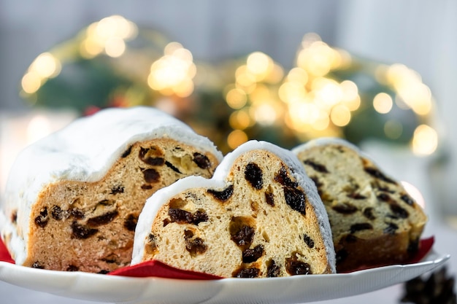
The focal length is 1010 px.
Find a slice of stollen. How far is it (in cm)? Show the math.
Position in the image: (363, 205)
Opposite edges: (315, 141), (402, 262)
Apparent size = √((402 - 315)² + (262 - 141)²) = 149 px
Actual size ≈ 9.5 cm
Distance = focal length × actual size / apparent size = 1010 × 9.5 / 149 = 64.4 cm
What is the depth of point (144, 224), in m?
0.541
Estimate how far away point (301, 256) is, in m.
0.549
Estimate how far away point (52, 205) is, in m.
0.581
